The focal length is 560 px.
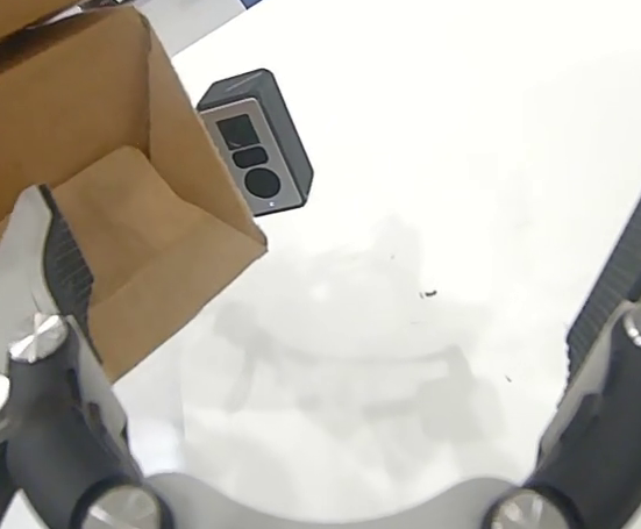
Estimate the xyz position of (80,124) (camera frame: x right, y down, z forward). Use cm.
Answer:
(-5.8, -3.4, 13.2)

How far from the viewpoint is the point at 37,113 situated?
0.403ft

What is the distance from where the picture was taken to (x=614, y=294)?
0.295 ft

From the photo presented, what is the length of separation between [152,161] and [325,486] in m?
0.287

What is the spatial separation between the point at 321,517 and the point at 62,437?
32.7cm

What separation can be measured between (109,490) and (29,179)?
0.090 m

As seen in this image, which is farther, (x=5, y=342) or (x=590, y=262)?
(x=590, y=262)

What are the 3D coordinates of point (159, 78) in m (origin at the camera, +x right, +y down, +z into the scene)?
(-0.041, -0.048, 0.138)

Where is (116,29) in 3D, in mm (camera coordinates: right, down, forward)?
(-48, -56, 125)

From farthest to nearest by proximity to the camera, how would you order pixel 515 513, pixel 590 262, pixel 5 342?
1. pixel 590 262
2. pixel 5 342
3. pixel 515 513

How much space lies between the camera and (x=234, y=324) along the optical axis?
0.464 metres

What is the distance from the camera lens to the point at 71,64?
0.400ft

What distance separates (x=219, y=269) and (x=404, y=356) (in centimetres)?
24.9

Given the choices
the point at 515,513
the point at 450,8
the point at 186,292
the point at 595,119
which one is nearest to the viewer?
the point at 515,513

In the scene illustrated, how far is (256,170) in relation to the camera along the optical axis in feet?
0.880

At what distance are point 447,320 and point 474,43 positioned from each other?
0.263 metres

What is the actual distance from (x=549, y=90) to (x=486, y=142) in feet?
0.219

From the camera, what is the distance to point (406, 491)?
358 millimetres

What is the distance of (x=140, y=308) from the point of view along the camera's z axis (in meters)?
0.155

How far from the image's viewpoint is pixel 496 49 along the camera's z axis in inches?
18.68

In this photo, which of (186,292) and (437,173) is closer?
(186,292)

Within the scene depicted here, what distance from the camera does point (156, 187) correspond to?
5.97 inches
